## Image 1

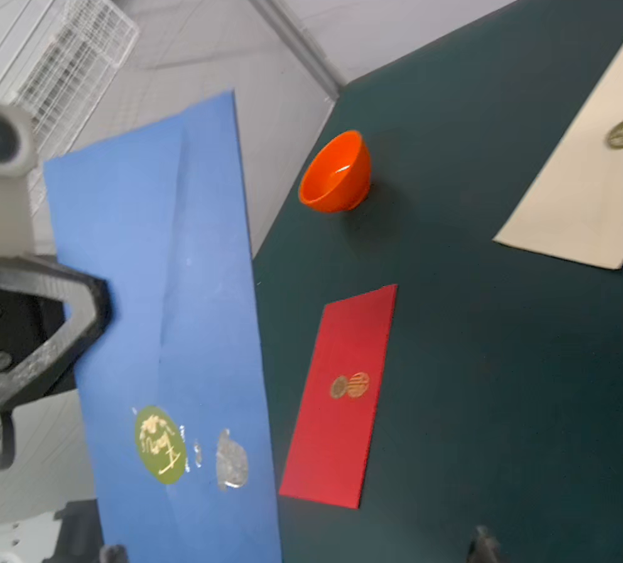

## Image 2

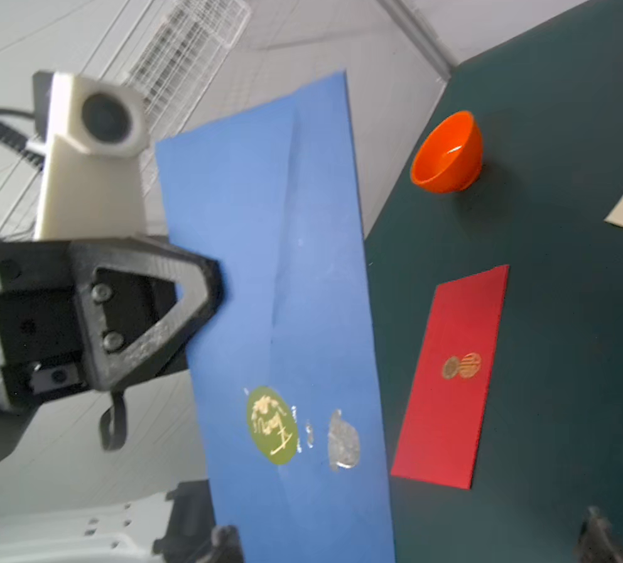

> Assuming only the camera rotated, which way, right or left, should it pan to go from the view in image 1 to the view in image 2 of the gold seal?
left
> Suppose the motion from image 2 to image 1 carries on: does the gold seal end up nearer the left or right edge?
left
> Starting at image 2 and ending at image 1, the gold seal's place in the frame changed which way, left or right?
left
